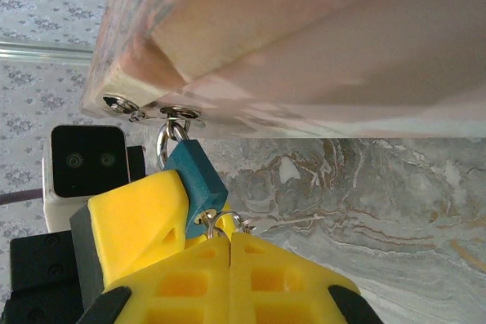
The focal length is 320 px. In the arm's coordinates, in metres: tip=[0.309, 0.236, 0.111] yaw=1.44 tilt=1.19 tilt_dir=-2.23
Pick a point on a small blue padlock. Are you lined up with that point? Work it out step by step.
Small blue padlock: pixel (198, 178)
Where the gripper would land if it went straight down: (432, 215)
Offset right in the picture ≈ -0.012 m
Offset up in the picture ≈ 0.021 m
Picture right, in the arm's axes = (cos(yaw), sin(yaw)) = (cos(1.44), sin(1.44)) = (0.130, 0.991)
Picture up, in the arm's axes = (-sin(yaw), cos(yaw)) = (-0.991, 0.130)
Move = offset right × picture right + offset up × picture up = -0.012 × (0.130, 0.991) + 0.021 × (-0.991, 0.130) = (-0.022, -0.009) m
Target = tip + move = (0.309, 0.236) + (-0.022, -0.009) = (0.287, 0.227) m
Length of the move = √((-0.022)² + (-0.009)²) = 0.024 m
Lined up (within 0.02 m)? 0.024 ≥ 0.02, so no
